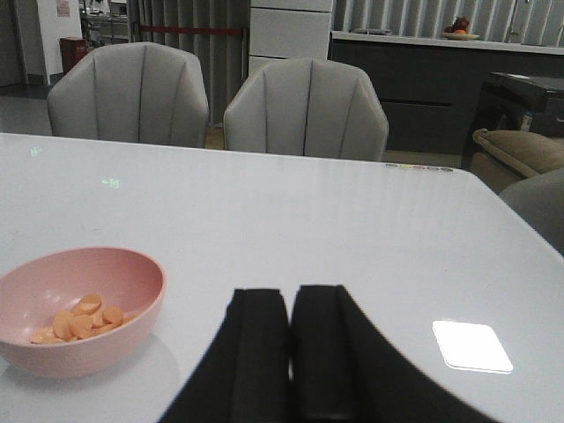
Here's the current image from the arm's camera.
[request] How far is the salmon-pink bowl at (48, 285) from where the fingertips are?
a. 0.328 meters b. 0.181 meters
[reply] a.
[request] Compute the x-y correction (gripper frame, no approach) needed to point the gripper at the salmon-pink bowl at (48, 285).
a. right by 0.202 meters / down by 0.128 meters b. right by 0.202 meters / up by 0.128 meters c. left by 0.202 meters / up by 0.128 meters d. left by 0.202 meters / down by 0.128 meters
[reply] d.
